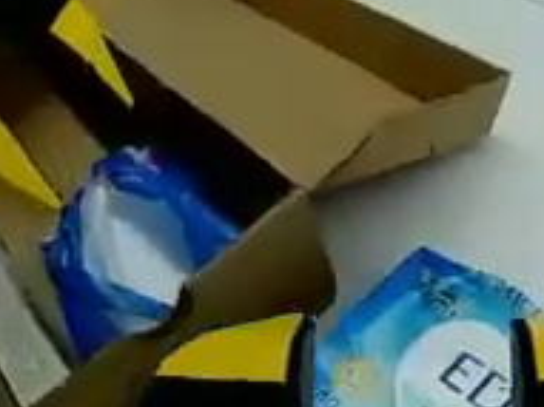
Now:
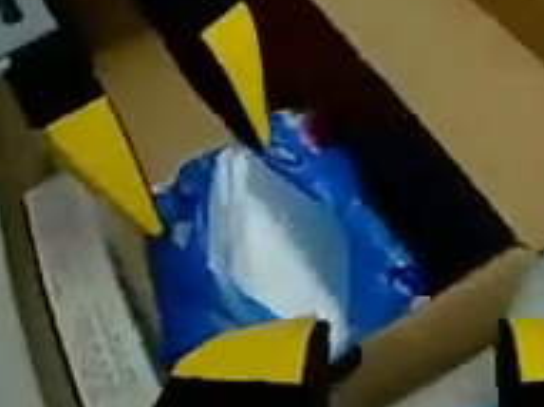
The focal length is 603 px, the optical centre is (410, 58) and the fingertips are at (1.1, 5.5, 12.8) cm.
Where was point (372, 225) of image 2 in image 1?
[206, 215]
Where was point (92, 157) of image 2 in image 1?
out of view
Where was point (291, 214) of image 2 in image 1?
[146, 223]
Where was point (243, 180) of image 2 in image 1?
[106, 208]
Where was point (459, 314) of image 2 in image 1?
[261, 252]
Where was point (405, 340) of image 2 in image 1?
[222, 279]
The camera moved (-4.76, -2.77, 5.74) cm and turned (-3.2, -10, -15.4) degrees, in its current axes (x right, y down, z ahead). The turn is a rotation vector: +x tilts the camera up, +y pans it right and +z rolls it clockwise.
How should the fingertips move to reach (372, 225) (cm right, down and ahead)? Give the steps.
In image 1: (206, 215)
Lens distortion: noticeable, but triangulation still works here
With the camera's turn undone = (206, 215) rotated by (3.2, 10, 15.4) degrees = (291, 131)
Parallax in y = 131 − 225 = -94 px
Pixels from centre = 131 − 58 = 73 px
Depth = (focal length × move down − pixels from centre × move ahead) ÷ parallax = (603 × (-2.77) − 73 × 5.74) ÷ (-94) = (-1670.31 − 419.02) ÷ (-94) = -2089.33 ÷ (-94) = 22.2 cm
Right of the camera ≈ -1.4 cm
Down from the camera ≈ 6.4 cm
Offset = (right, down, depth) − fingertips = (-1.4, 6.4, 22.2) − (1.1, 5.5, 12.8) = (-2.5, 0.9, 9.4) cm
Between the fingers? no
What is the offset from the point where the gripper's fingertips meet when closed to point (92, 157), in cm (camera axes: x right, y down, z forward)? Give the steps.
In image 1: out of view, so can't triangulate
Depth ≈ 14.8 cm
Right of the camera ≈ -8.8 cm
Down from the camera ≈ 2.8 cm
Offset = (right, down, depth) − fingertips = (-8.8, 2.8, 14.8) − (1.1, 5.5, 12.8) = (-9.9, -2.7, 2.0) cm
Between the fingers? no
